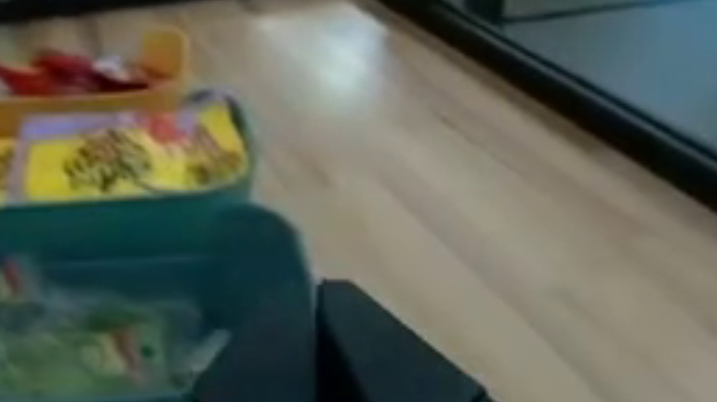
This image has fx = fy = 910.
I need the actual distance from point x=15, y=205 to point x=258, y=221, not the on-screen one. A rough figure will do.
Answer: 9 centimetres
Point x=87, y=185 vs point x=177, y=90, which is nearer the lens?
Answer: point x=87, y=185
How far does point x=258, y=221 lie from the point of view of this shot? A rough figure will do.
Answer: 32 centimetres
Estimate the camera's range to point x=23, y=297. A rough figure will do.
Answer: 29 centimetres
